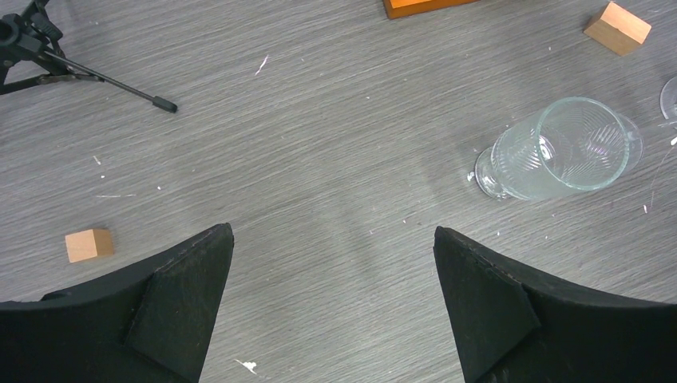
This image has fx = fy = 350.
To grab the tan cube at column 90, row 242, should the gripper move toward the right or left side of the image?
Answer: left
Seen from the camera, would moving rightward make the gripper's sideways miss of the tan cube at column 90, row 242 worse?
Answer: yes
